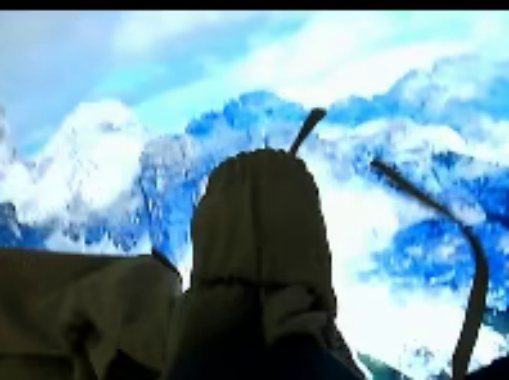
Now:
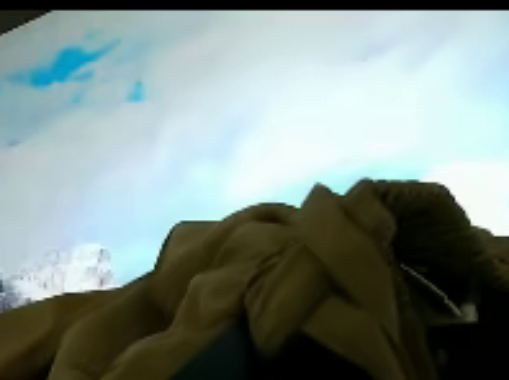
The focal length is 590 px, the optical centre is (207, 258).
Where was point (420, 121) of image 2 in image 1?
out of view
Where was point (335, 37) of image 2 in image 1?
out of view
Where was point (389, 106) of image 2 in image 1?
out of view
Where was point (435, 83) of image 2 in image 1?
out of view
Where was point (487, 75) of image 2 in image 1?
out of view
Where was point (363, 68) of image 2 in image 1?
out of view
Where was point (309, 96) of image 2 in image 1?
out of view
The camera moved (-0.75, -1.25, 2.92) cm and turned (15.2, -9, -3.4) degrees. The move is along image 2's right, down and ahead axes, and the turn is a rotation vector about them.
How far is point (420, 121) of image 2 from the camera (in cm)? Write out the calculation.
In image 1: out of view, so can't triangulate
Estimated depth ≈ 49.7 cm
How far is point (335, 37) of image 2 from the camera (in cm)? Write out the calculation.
In image 1: out of view, so can't triangulate
Estimated depth ≈ 56.3 cm
